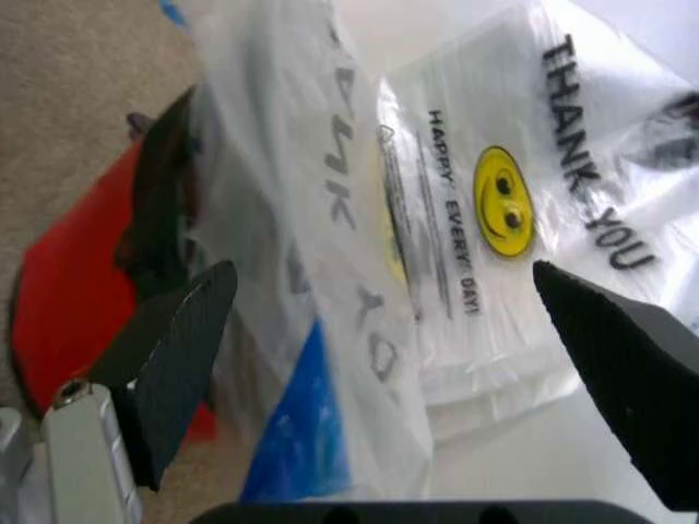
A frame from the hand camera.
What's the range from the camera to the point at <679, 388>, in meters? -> 0.072
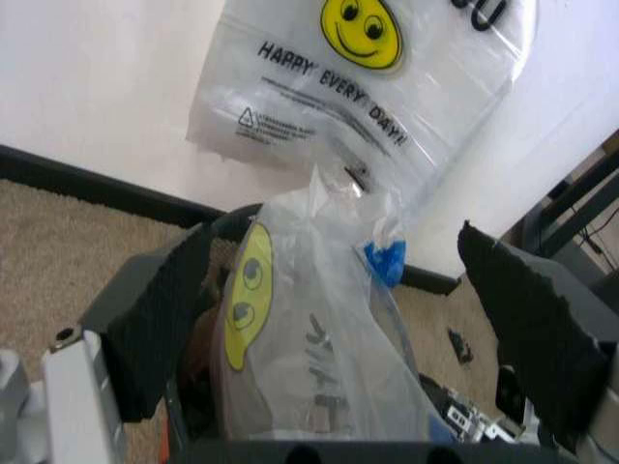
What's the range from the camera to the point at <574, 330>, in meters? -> 0.077
